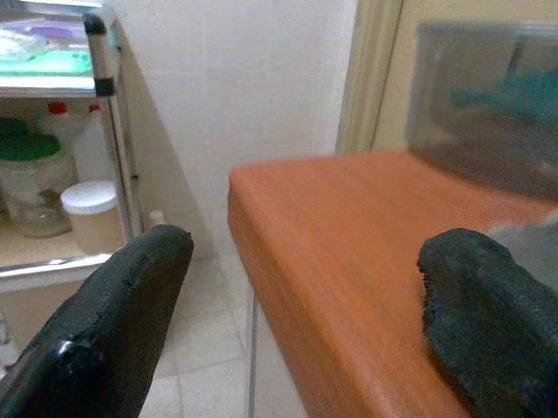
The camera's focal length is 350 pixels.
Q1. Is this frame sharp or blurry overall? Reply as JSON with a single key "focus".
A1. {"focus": "blurry"}

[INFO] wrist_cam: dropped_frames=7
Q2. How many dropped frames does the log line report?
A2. The log reports 7 dropped frames.

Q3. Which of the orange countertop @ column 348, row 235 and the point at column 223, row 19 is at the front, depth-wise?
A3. Between the orange countertop @ column 348, row 235 and the point at column 223, row 19, the one that comes first in depth is the orange countertop @ column 348, row 235.

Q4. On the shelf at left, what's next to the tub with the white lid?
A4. A clear jar with a green lid is next to it.

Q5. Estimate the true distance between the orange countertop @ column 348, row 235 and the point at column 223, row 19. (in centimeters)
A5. The distance of the orange countertop @ column 348, row 235 from the point at column 223, row 19 is about 92.7 cm.

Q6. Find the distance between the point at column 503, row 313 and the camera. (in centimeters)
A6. The camera sees the point at column 503, row 313 at a depth of 6.7 cm.

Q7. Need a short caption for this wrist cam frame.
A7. Gripper beside a kitchen counter

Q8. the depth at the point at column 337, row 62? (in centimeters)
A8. The point at column 337, row 62 lies at roughly 109.2 cm from the camera.

